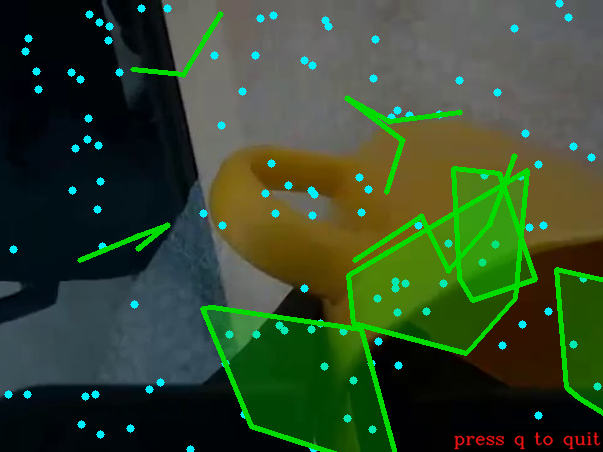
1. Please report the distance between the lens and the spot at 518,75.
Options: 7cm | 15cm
15cm
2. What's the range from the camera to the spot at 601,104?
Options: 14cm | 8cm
14cm
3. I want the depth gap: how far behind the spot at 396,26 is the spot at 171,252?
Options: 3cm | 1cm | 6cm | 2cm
6cm
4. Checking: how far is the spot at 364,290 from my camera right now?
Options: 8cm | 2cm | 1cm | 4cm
8cm
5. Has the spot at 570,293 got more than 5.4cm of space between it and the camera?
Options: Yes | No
Yes
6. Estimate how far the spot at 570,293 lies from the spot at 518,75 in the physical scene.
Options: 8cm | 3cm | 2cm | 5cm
8cm
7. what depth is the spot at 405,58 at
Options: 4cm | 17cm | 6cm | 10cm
17cm
